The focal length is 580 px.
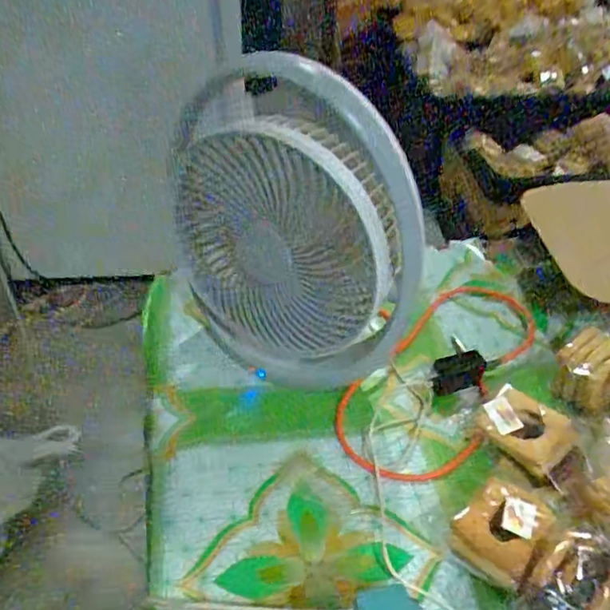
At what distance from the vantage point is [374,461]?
517mm

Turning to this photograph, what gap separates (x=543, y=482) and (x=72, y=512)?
0.38 m

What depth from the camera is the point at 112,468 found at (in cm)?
48.2

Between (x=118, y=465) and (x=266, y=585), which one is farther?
(x=118, y=465)

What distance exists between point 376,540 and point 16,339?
1.069 feet

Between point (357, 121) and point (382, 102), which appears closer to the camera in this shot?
point (357, 121)

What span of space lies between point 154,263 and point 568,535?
429mm

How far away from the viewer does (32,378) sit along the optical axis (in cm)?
47.6

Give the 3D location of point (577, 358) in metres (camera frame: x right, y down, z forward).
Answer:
(0.257, 0.051, 0.549)

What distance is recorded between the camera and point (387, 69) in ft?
1.82

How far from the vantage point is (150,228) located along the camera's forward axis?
0.53m

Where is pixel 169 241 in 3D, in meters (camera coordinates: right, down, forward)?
(-0.126, -0.059, 0.543)

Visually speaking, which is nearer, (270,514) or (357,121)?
(357,121)

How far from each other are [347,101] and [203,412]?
0.30 m

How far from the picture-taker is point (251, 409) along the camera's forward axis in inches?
21.07

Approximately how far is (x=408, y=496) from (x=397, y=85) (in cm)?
40.2

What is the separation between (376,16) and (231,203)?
0.18 meters

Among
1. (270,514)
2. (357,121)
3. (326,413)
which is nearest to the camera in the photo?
(357,121)

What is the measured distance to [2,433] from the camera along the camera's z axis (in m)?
0.47

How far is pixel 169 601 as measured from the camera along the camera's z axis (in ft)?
1.36

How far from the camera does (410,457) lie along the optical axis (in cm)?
52.2

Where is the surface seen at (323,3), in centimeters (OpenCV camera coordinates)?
(1.1, -17.5, 33.8)

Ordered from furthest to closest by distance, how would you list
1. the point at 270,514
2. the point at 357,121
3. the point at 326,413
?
the point at 326,413
the point at 270,514
the point at 357,121
